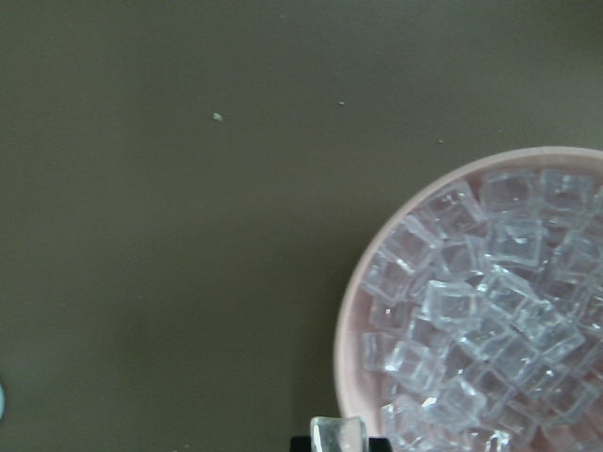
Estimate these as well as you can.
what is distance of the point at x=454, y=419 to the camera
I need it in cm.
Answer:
Roughly 24.1 cm from the viewpoint.
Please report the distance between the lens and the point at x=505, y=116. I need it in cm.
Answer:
Depth: 28.7 cm.
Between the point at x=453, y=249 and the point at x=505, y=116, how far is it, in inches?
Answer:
About 4.7 in.
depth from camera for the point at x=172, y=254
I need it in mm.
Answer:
Looks like 301 mm.
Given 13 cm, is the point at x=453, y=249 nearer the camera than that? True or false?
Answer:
false
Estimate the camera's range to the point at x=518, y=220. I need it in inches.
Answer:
Roughly 8.6 in.
